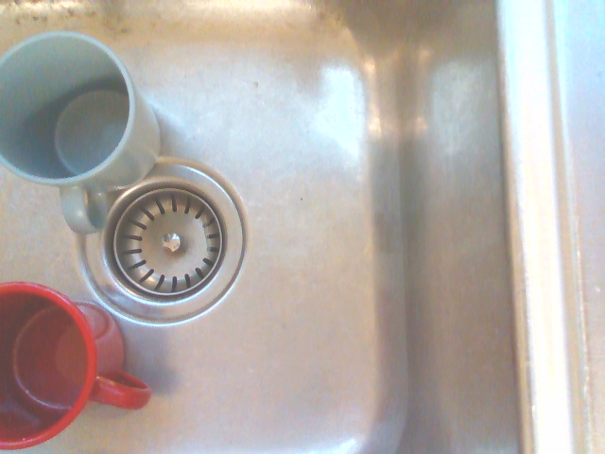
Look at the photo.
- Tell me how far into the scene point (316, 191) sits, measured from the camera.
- I'd say 0.390 meters.
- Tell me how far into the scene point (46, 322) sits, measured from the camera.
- I'd say 0.377 meters.
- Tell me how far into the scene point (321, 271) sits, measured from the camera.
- I'd say 0.388 meters.
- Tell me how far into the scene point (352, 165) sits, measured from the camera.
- I'd say 0.390 meters.
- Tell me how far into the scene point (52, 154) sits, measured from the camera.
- I'd say 0.378 meters.
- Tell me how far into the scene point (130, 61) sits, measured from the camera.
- I'd say 0.398 meters.
